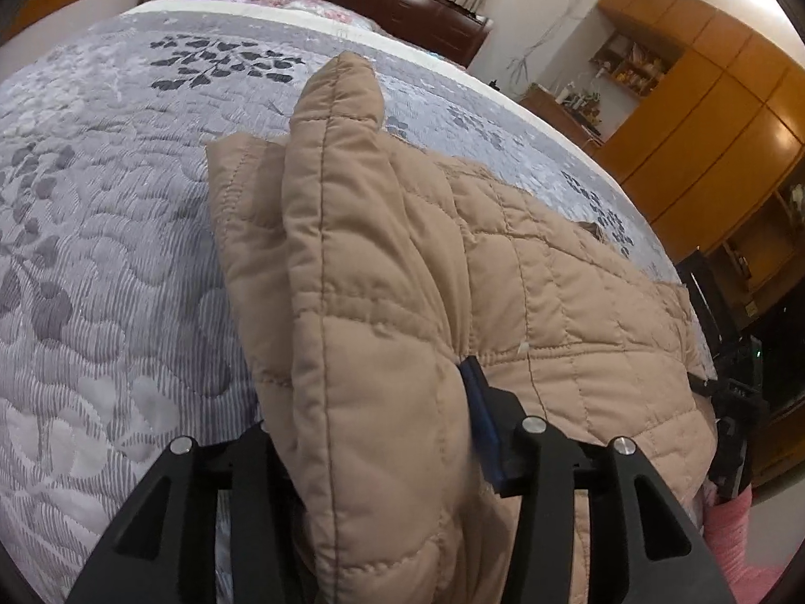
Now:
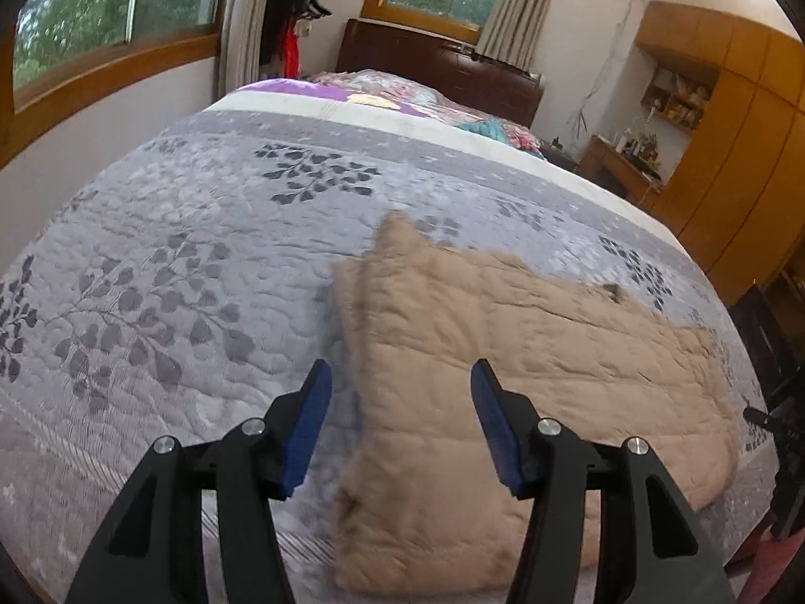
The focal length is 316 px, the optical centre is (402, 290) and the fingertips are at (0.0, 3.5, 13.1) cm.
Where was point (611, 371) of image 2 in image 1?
[630, 333]
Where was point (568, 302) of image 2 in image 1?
[570, 234]
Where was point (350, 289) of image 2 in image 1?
[240, 185]
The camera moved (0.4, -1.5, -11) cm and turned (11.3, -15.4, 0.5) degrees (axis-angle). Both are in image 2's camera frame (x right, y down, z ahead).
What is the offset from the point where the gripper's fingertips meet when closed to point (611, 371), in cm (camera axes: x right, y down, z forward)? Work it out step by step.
In image 1: (630, 333)
Lens distortion: noticeable, but triangulation still works here
With the camera's turn undone = (630, 333) rotated by (-11.3, 15.4, -0.5) degrees = (817, 420)
Shift in x = 817 - 611 = 206 px
Pixels from centre = 817 - 402 = 415 px
Depth = (focal length * move right - pixels from centre * move ahead) / shift = (316 * 0.4 - 415 * (-11)) / 206 = (126.4 - (-4565)) / 206 = 4691.4 / 206 = 22.8 cm
Right of the camera: about 18.5 cm
Down from the camera: about 7.2 cm
Offset = (right, down, depth) - fingertips = (18.5, 7.2, 22.8) - (0.0, 3.5, 13.1) = (18.5, 3.7, 9.7) cm
Would closing now pinch that exact spot? no
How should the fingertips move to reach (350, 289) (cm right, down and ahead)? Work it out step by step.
In image 1: (240, 185)
Lens distortion: too large to triangulate
Depth by eye: about 21.4 cm
Right of the camera = (x - centre x) * depth / focal length = (350 - 402) * 21.4 / 316 = -3.5 cm
Down from the camera = (y - centre y) * depth / focal length = (289 - 290) * 21.4 / 316 = -0.1 cm
Offset = (right, down, depth) - fingertips = (-3.5, -0.1, 21.4) - (0.0, 3.5, 13.1) = (-3.5, -3.6, 8.3) cm
Would closing now pinch that exact spot? no
